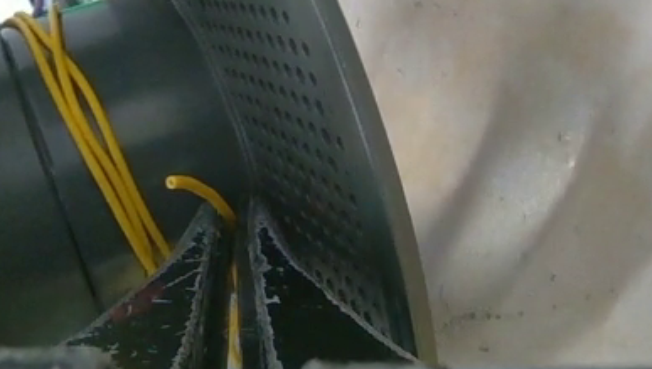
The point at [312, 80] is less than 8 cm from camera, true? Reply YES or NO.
NO

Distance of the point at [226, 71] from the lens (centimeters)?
Around 15.2 cm

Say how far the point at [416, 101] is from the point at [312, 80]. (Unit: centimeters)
Around 10.0 cm

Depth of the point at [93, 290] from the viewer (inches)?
Around 6.1 in

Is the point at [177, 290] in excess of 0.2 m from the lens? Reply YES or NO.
NO

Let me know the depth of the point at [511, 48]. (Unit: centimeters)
Around 17.8 cm

